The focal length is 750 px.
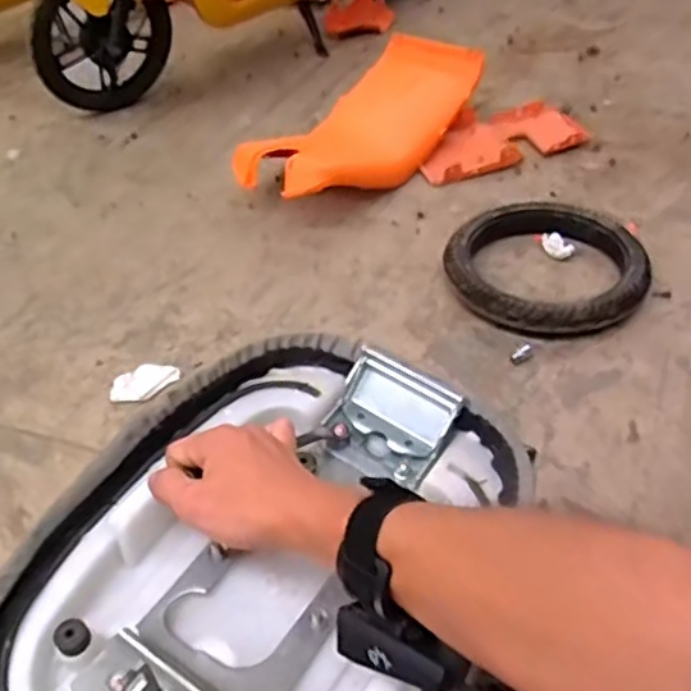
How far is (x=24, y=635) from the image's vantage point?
45.4 cm

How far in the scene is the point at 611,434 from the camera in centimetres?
113.4

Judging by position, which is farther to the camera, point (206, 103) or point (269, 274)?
point (206, 103)

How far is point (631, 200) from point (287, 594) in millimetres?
1359

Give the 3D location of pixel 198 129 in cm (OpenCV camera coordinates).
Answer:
(-37.3, -54.8, 191.1)

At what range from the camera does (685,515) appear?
1011 mm

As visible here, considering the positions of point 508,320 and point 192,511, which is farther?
point 508,320

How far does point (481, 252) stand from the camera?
1.50 m

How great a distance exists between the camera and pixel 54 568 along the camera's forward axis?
48.2cm

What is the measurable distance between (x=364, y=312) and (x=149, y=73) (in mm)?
1138

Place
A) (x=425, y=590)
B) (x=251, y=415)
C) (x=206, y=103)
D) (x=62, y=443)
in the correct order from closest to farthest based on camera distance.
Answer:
(x=425, y=590) → (x=251, y=415) → (x=62, y=443) → (x=206, y=103)

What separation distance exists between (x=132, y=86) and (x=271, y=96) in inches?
15.06

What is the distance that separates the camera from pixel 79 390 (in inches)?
50.02

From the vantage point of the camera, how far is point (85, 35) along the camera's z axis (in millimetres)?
1960

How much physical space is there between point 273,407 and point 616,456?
731mm

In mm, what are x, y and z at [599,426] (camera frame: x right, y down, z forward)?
(389, 124, 1148)

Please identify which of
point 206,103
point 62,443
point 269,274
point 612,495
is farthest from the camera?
point 206,103

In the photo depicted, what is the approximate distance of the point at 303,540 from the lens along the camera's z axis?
1.316 ft

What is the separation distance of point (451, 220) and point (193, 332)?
589 millimetres

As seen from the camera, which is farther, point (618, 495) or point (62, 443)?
point (62, 443)

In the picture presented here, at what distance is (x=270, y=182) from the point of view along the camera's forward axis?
65.34 inches

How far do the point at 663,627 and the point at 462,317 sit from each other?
109.6cm

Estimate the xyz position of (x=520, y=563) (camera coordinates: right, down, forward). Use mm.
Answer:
(69, 86, 296)
